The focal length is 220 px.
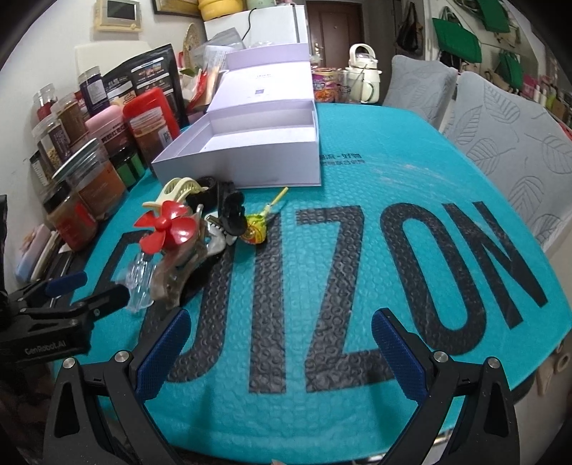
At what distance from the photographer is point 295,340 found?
144 millimetres

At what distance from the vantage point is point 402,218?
8.16 inches

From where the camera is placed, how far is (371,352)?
0.13 metres

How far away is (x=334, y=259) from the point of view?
18.6 cm

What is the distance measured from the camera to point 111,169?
0.889 feet

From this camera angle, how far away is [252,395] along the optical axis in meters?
0.12

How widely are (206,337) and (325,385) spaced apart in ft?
0.30

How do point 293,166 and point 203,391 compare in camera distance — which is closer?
point 203,391

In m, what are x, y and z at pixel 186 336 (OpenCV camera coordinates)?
(-0.050, 0.049, 0.100)

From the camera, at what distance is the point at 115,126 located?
1.040ft

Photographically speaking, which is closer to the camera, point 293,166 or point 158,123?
point 293,166

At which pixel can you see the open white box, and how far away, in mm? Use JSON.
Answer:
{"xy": [250, 150], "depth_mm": 230}

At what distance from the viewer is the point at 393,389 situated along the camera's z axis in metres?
0.11

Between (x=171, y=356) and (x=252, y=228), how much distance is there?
130 millimetres

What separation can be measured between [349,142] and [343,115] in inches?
5.60

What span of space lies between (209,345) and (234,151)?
0.658ft

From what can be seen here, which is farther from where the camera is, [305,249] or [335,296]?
[305,249]

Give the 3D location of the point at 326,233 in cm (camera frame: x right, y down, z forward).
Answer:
(4.3, -1.0, 20.6)
